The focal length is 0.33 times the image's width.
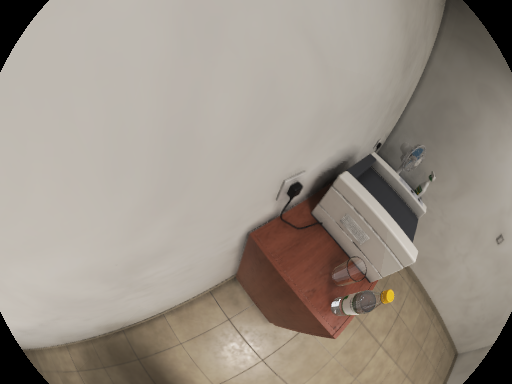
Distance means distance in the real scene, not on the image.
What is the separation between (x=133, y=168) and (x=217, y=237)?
31.5 cm

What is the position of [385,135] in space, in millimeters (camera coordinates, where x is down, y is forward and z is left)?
(-450, 1029, -1032)

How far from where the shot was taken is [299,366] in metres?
0.732

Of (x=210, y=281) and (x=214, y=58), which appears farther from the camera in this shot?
(x=210, y=281)

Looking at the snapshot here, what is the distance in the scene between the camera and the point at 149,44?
0.258 feet

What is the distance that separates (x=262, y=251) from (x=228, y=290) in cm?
80.5

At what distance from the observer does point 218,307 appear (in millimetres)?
977

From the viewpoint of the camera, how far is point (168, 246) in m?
0.312

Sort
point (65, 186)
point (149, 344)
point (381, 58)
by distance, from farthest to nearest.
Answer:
point (149, 344), point (381, 58), point (65, 186)

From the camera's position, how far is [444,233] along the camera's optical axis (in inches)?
34.17

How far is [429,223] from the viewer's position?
3.330ft

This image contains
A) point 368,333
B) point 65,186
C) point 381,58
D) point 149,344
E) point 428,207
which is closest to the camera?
point 65,186

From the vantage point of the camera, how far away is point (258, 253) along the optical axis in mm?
534

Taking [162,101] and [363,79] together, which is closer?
[162,101]

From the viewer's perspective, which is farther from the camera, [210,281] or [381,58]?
[210,281]

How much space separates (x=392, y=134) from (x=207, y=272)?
68.70 inches

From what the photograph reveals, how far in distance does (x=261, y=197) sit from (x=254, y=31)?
0.344m

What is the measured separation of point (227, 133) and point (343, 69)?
25.1 centimetres

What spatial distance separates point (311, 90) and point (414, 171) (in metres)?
1.576

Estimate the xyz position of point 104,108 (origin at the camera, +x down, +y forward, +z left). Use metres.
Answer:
(-0.071, 0.091, 0.129)

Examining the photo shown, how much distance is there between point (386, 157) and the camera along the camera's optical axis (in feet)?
4.154

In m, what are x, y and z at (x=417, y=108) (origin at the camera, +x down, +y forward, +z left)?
(-0.690, 0.825, -1.334)

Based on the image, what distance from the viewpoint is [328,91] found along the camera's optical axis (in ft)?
0.843
